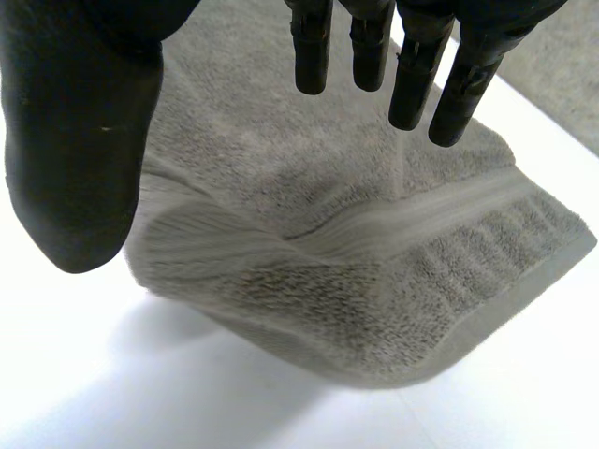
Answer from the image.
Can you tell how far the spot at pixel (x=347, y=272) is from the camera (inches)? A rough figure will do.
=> Somewhere near 8 in.
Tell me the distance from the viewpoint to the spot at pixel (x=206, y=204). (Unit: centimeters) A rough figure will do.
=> Somewhere near 19 cm.
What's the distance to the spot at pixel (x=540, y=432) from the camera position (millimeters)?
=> Estimated at 194 mm.
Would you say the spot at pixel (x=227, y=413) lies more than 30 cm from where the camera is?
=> no
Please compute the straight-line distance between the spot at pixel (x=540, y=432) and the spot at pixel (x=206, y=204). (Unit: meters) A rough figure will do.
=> Roughly 0.21 m.
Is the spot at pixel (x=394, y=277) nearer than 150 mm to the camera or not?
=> no
